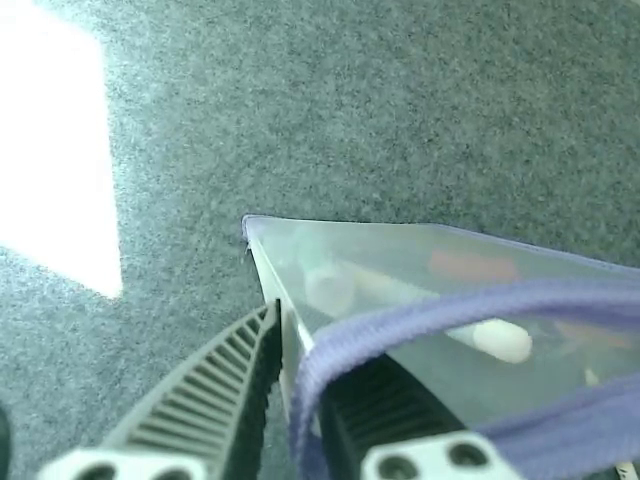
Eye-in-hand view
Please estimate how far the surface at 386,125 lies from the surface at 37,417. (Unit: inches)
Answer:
About 11.1 in.
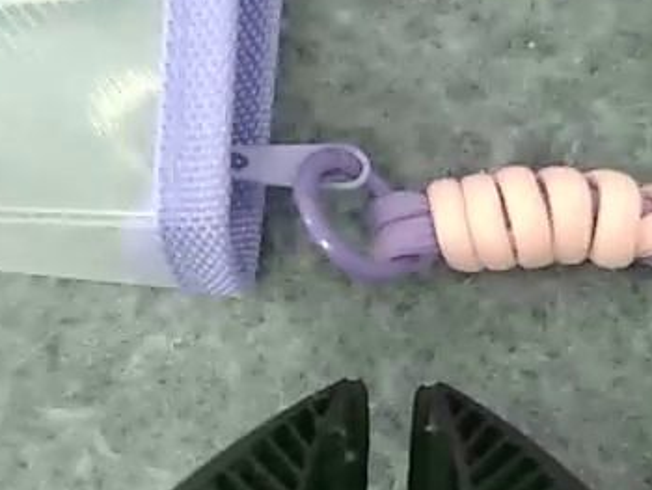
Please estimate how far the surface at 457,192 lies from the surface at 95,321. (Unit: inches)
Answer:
About 2.6 in.
